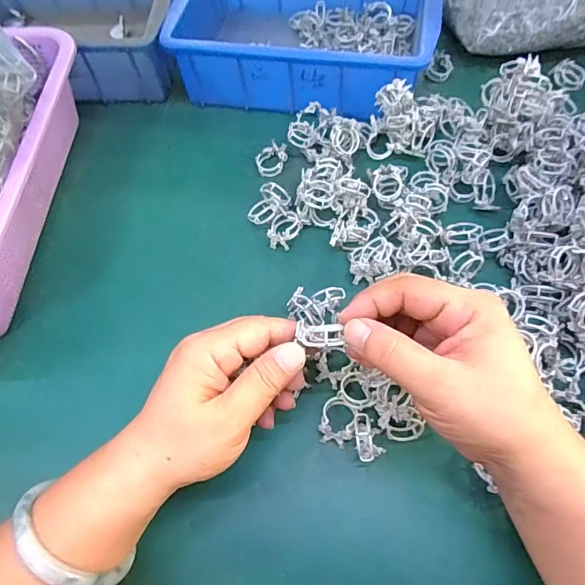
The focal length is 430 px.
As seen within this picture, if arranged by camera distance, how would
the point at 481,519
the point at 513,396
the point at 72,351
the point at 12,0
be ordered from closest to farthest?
the point at 513,396
the point at 481,519
the point at 72,351
the point at 12,0

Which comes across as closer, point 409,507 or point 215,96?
point 409,507

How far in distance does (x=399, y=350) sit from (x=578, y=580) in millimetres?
132

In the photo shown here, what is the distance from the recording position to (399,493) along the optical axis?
27.6 centimetres

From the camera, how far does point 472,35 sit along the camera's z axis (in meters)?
0.430

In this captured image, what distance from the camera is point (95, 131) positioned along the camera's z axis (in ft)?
1.468

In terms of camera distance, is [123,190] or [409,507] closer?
[409,507]

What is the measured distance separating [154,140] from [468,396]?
0.382 m

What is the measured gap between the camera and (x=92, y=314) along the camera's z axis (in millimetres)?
346

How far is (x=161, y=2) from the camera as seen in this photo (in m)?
0.422

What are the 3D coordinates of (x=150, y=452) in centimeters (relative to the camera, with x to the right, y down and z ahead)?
(-7.0, 7.9, 21.4)

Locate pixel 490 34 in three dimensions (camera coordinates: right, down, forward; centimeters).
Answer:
(19.2, -25.1, 42.2)

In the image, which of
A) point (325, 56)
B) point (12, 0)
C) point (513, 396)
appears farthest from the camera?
point (12, 0)

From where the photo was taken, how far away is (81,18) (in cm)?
53.0

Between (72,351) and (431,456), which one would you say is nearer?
(431,456)

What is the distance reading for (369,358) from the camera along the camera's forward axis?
0.215 metres

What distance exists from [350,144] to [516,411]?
282 millimetres

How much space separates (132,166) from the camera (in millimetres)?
421

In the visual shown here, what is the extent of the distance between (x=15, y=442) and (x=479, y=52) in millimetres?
533

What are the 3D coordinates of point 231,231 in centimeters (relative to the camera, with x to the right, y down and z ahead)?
(-5.3, -5.3, 37.7)

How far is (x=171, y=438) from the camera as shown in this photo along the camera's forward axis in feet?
0.696

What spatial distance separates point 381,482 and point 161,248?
25.1 cm

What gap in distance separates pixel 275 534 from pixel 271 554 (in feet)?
0.038
